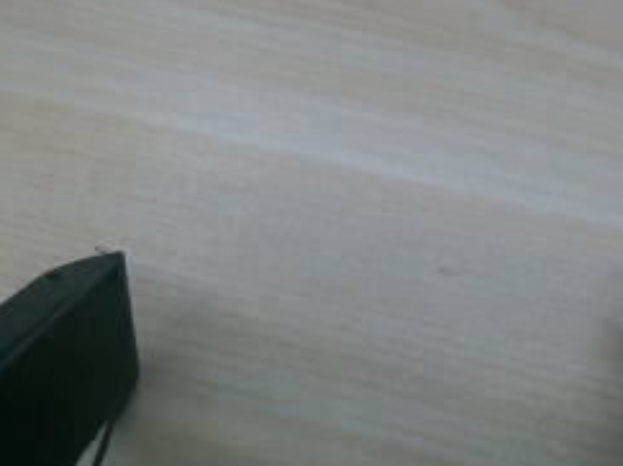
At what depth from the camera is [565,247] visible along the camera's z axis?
0.354 feet

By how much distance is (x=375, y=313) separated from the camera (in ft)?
0.341

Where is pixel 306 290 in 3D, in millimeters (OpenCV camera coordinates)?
(-1, 11, 107)

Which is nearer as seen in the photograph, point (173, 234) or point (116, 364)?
point (116, 364)

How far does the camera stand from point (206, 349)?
0.103 metres

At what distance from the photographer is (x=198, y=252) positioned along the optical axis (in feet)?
0.368

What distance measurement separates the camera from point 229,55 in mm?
137

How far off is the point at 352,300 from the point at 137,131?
0.206 ft

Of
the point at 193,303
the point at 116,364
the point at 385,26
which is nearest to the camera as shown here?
the point at 116,364

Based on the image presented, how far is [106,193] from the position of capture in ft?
0.394

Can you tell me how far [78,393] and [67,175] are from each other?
6.6 centimetres

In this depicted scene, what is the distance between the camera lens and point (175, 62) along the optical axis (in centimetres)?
13.7

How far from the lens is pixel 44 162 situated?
0.125m

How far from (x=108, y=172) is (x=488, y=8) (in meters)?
0.101

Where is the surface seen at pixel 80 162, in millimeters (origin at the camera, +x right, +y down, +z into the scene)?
(-50, -15, 124)

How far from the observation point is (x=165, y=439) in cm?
9.6

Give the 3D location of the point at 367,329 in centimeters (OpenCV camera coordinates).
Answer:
(1.1, 1.8, 10.3)

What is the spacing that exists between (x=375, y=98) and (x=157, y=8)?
6.3cm

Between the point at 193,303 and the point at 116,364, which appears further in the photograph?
the point at 193,303

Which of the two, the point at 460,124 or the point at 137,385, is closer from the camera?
the point at 137,385

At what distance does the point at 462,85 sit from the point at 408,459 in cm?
8.4

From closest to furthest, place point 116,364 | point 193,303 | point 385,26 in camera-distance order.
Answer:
point 116,364 < point 193,303 < point 385,26

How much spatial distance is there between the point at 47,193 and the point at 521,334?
10.0 centimetres
